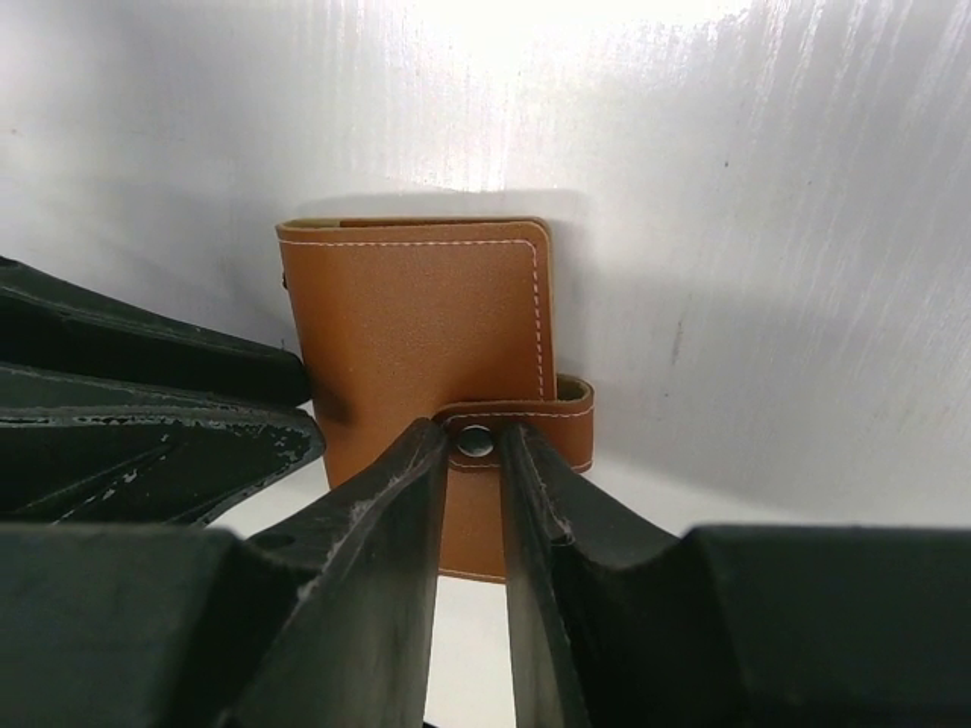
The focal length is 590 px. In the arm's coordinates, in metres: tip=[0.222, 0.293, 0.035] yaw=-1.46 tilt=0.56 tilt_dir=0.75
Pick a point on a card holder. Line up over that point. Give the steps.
Card holder: at (422, 317)
Going straight down, the gripper lands at: (491, 413)
Gap right in the image ≈ -0.018 m
Gap up in the image ≈ 0.025 m
Image right, in the arm's axes = (cos(yaw), sin(yaw)) = (cos(-1.46), sin(-1.46)) = (0.111, -0.994)
Image up, in the arm's axes = (-sin(yaw), cos(yaw)) = (0.994, 0.111)
Move = gap right · image right + gap up · image up = -0.018 · (0.111, -0.994) + 0.025 · (0.994, 0.111) = (0.023, 0.021) m
New position = tip + move = (0.222, 0.293) + (0.023, 0.021) = (0.245, 0.314) m
Length of the move = √(0.023² + 0.021²) = 0.031 m
Lined up already (within 0.02 m)? 0.031 ≥ 0.02, so no
